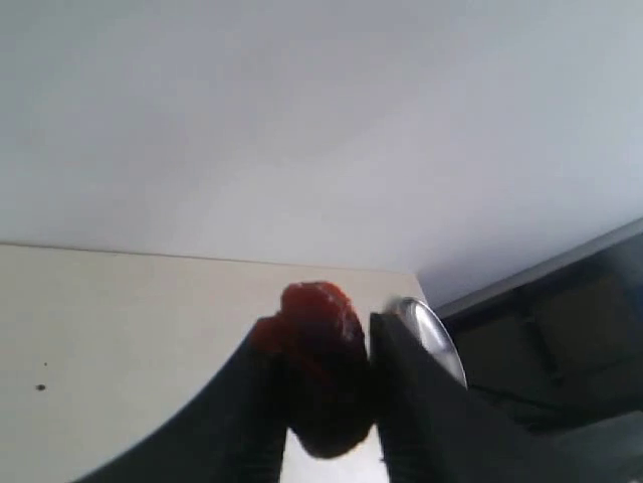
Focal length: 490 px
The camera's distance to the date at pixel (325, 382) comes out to 0.104 m.
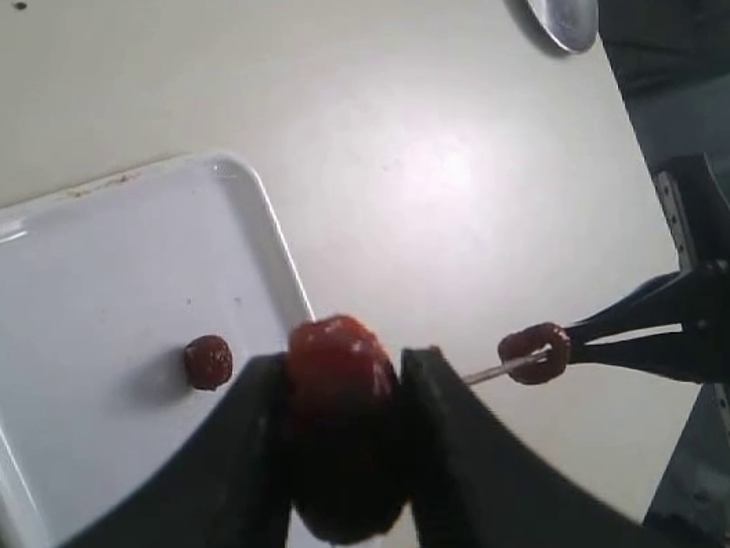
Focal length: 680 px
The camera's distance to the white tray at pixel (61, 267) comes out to 0.321 m.
